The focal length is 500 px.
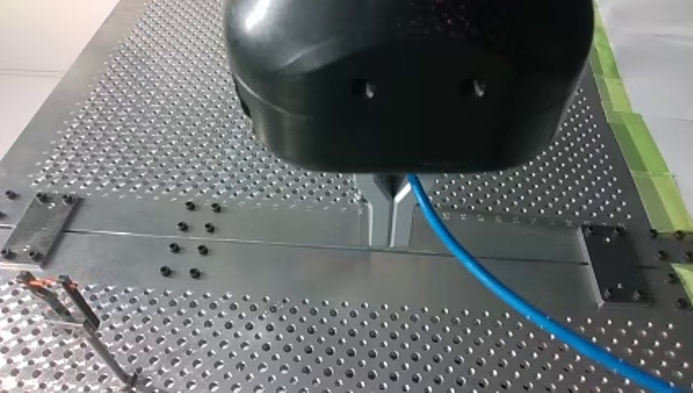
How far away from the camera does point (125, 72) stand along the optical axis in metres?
0.743

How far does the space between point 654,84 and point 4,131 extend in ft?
6.056

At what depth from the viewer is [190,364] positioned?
455 millimetres

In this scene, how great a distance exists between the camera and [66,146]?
63.8 cm

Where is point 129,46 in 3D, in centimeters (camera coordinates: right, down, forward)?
(-35.1, -26.1, 78.8)

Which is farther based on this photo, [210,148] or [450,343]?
[210,148]

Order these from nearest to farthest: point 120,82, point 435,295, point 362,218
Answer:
1. point 435,295
2. point 362,218
3. point 120,82

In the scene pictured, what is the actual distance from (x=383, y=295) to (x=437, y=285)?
0.058 meters

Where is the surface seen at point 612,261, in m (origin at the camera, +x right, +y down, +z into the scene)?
(0.278, 0.052, 0.534)

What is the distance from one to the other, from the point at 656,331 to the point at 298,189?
40.5cm

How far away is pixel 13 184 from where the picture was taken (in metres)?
0.595

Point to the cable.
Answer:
[492,284]

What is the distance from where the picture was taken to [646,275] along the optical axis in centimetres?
52.4

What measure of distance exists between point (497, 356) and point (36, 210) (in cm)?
52.1

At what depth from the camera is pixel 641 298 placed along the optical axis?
0.503 meters

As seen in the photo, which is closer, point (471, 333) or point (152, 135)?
point (471, 333)

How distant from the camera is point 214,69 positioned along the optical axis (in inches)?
29.69

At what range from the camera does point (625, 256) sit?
1.764 ft
